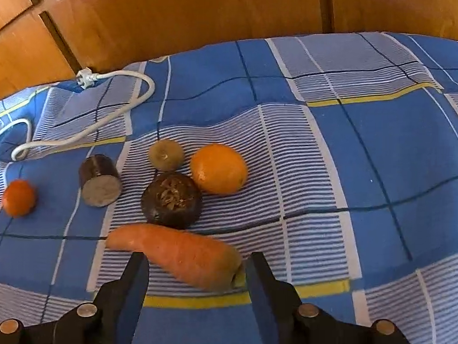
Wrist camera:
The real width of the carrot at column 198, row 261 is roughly 0.024 m.
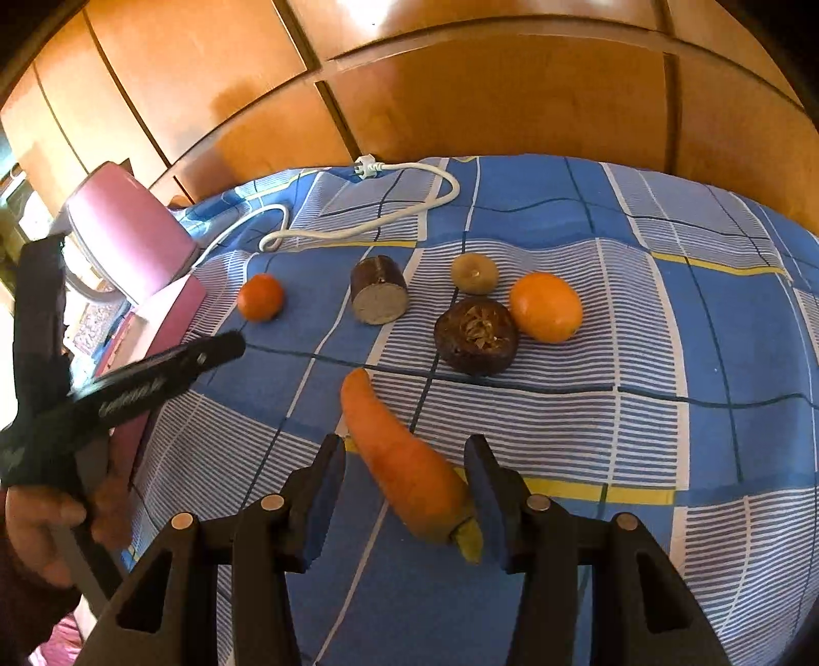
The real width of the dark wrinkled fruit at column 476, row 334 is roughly 0.039 m.
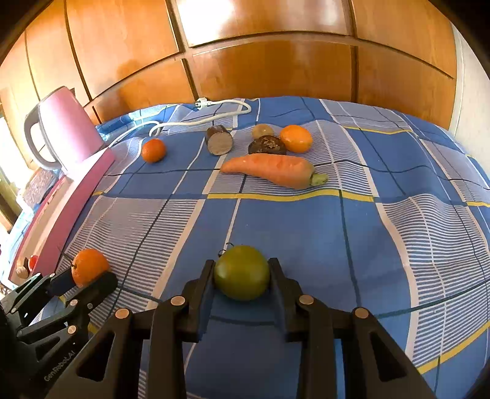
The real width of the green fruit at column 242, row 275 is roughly 0.032 m.
